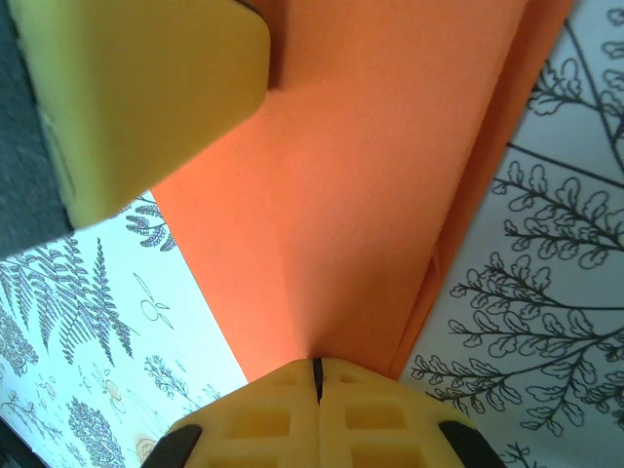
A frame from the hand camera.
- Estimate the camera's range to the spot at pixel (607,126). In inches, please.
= 2.0
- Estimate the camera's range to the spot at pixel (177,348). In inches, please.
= 5.0
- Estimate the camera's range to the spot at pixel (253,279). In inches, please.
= 3.7
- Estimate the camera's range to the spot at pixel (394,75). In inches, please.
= 2.4
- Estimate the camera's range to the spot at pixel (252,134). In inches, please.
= 3.1
